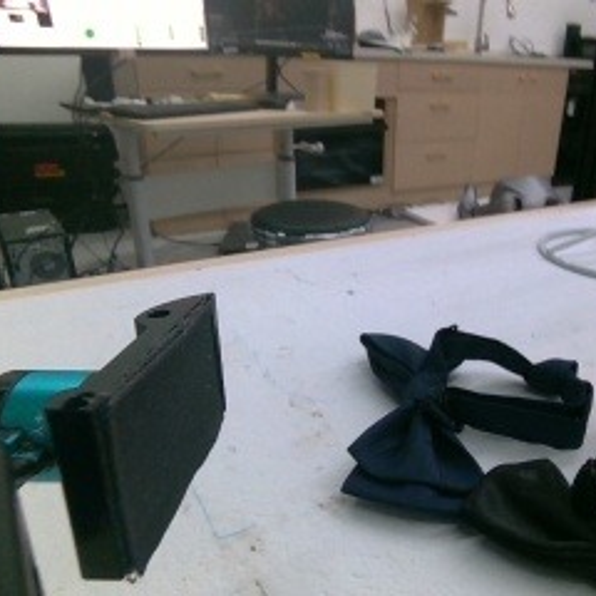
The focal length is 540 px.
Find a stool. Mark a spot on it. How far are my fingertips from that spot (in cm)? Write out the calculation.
Where the fingertips would meet: at (429, 327), depth ~ 11.2 cm
Stool: at (304, 219), depth ~ 132.3 cm
Ahead = object depth - fingertip depth = 132.3 - 11.2 = 121.1 cm
Right of the fingertips ~ -19.2 cm
Down from the fingertips ~ -19.3 cm
Distance = sqrt(ahead**2 + right**2 + down**2) = sqrt(121.1**2 + (-19.2)**2 + (-19.3)**2) = 124.1 cm
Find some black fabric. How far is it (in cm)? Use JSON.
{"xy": [418, 473], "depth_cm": 19.2}
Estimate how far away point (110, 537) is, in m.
0.066
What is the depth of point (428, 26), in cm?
311.0
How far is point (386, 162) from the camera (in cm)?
299.7
